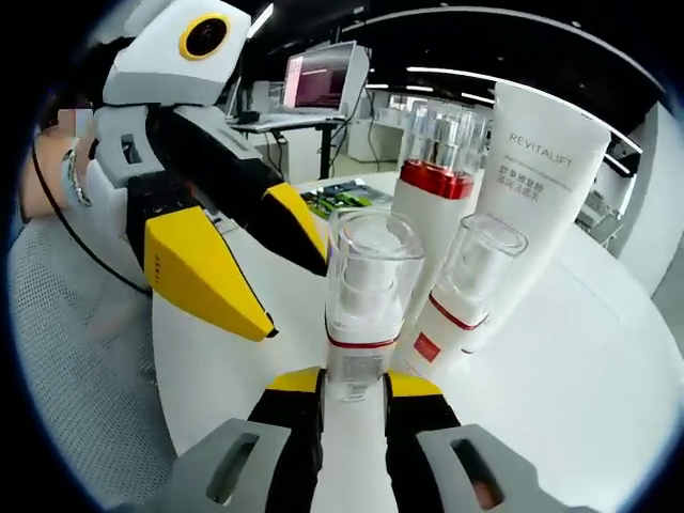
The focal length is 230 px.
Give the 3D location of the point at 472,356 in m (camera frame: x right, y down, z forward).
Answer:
(0.099, 0.076, 0.164)

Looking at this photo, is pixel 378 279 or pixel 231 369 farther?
pixel 231 369

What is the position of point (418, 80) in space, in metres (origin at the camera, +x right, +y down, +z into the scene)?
(1.354, -4.087, 3.557)

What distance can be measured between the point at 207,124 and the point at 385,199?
1.127ft

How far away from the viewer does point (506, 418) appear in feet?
0.384

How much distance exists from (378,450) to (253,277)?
7.49 inches

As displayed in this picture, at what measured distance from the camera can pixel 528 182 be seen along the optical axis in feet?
0.240

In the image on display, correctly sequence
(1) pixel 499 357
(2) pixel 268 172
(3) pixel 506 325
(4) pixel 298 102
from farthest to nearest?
(4) pixel 298 102, (3) pixel 506 325, (1) pixel 499 357, (2) pixel 268 172

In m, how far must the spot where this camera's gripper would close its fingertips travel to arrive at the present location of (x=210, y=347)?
0.131

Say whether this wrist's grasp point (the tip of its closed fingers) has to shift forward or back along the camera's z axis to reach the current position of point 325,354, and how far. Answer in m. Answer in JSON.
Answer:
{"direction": "forward", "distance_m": 0.031}

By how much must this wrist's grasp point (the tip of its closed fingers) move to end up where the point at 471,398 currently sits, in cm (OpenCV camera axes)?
(7.6, 4.4, 0.7)

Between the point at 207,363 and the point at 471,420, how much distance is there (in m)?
0.202

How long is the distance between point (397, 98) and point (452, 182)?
532.0cm

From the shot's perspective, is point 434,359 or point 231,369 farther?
point 231,369

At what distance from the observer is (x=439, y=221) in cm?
11.1

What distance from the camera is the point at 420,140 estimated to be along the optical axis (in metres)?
0.105

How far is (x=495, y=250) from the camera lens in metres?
0.072

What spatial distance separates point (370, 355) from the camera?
9.4 centimetres

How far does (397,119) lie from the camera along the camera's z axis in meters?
2.557

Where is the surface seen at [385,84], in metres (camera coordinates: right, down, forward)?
(0.637, -4.044, 3.783)

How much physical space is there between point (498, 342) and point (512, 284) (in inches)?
4.64

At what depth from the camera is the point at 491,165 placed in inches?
3.32

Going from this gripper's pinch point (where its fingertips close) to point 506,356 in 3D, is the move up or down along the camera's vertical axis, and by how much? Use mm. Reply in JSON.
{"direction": "down", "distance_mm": 27}

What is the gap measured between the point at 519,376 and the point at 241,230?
1.199ft

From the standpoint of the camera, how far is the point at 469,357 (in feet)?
0.536

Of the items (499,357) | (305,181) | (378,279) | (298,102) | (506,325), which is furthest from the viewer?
(305,181)

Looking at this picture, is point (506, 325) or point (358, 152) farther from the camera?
point (358, 152)
